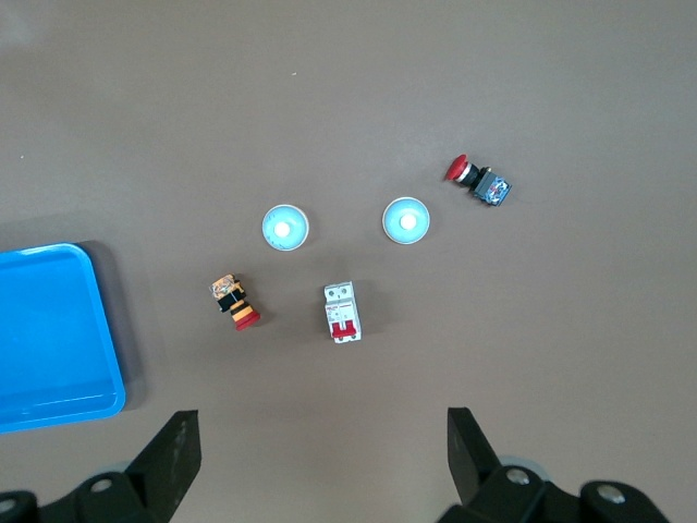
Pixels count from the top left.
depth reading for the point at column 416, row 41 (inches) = 21.6
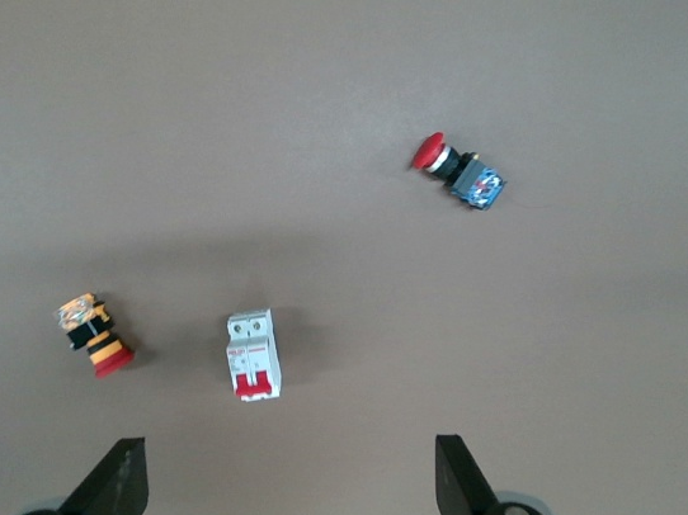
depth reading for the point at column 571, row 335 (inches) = 19.7
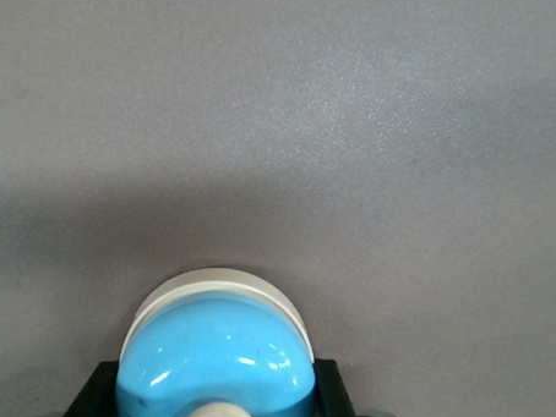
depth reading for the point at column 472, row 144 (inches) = 6.4
